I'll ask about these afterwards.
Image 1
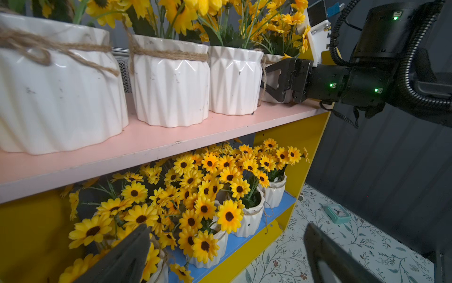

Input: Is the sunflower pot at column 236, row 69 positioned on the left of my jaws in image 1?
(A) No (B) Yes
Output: (A)
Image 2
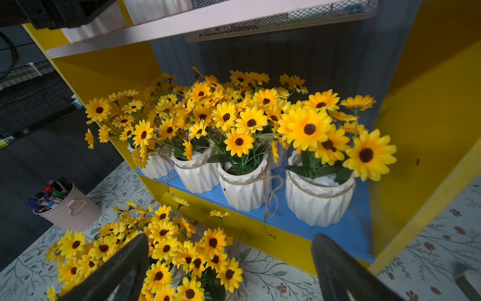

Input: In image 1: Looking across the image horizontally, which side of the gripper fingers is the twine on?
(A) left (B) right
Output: (A)
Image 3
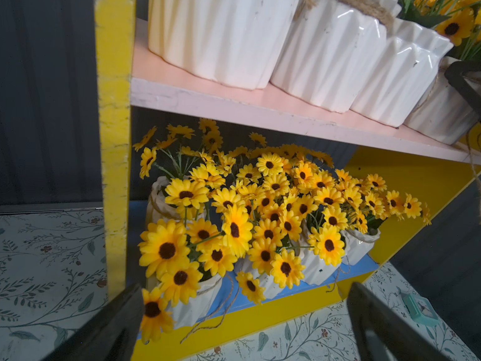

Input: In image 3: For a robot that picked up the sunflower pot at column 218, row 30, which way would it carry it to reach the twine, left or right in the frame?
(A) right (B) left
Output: (A)
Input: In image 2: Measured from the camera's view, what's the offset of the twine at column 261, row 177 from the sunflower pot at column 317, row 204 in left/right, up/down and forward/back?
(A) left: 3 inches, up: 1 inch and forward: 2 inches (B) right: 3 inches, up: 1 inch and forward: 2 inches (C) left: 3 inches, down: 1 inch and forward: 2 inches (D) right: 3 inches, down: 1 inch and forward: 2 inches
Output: (A)
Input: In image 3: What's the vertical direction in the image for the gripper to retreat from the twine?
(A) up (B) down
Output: (B)
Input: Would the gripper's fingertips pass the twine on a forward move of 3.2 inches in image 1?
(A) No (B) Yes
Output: (A)
